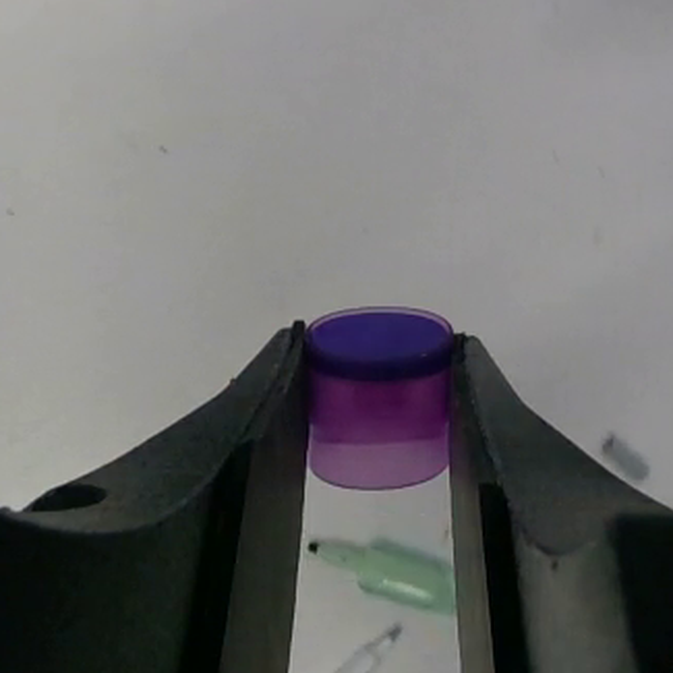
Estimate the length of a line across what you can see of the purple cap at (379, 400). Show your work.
Physical size ≈ 3.2 cm
Edge pixels: (379, 307), (379, 489)
Apparent size = 489 - 307 = 182 px
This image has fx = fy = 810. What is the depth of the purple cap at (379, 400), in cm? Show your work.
Distance from the camera = focal length · physical size / apparent size = 810 · 3.2 / 182 = 14.2 cm
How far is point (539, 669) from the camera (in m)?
0.056
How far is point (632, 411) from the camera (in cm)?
51.3
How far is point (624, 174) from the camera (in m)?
0.558
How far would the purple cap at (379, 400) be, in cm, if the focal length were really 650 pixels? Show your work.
Distance from the camera = focal length · physical size / apparent size = 650 · 3.2 / 182 = 11.4 cm
